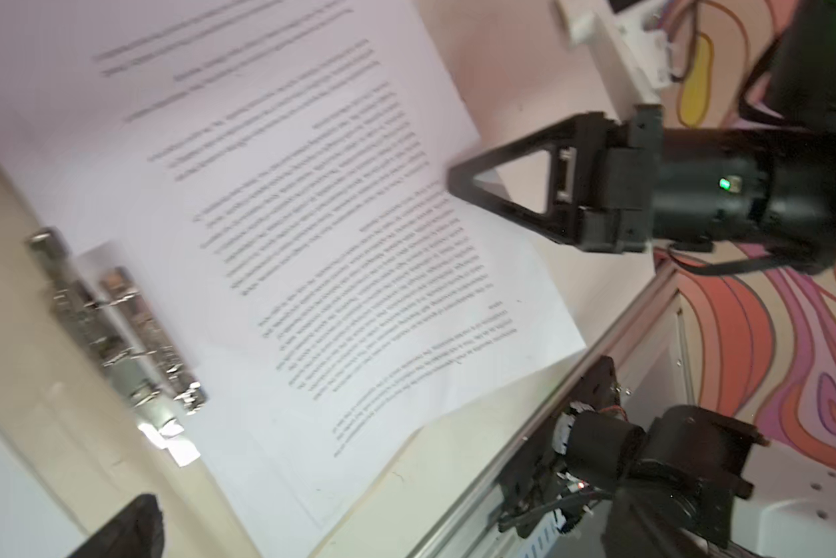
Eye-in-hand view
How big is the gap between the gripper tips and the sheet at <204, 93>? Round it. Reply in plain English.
The sheet at <204, 93> is located 21 cm from the end effector's fingertips.
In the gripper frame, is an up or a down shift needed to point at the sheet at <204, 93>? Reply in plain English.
In the tool frame, pointing straight at the sheet at <204, 93> requires the gripper to move up.
